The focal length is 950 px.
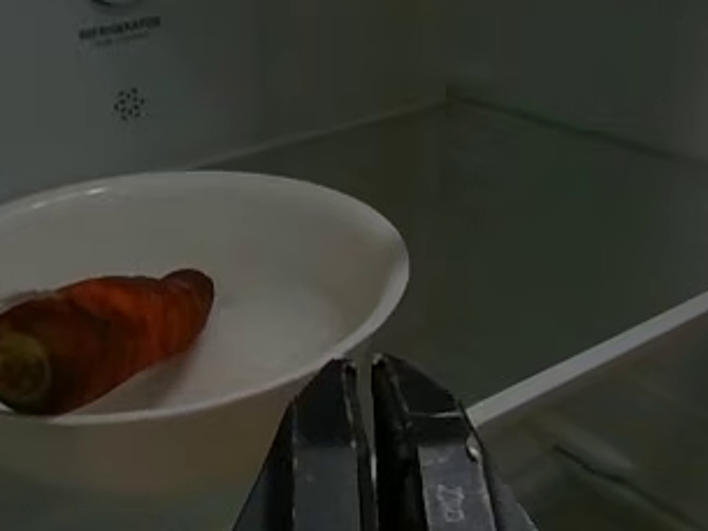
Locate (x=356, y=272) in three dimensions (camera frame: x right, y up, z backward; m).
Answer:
(0.000, -0.002, -0.306)

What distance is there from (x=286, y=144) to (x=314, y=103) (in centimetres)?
3.3

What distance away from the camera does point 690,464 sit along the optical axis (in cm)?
53.0

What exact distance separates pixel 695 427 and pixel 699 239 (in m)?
0.107

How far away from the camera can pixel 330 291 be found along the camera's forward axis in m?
0.316

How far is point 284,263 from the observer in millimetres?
335

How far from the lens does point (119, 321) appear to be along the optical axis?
0.243 meters

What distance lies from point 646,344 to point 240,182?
0.154 m

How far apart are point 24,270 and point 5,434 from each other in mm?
106

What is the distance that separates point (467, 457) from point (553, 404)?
0.775 ft

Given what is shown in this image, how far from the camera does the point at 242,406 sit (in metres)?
0.231

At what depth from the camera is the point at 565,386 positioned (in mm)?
313

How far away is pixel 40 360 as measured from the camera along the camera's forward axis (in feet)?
0.706

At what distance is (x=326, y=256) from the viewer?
32.4 cm

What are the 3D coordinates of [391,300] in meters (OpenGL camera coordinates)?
(0.010, -0.009, -0.256)

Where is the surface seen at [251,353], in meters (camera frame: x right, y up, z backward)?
(-0.033, -0.028, -0.304)

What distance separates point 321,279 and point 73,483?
0.118 metres

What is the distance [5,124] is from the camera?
45.4 cm
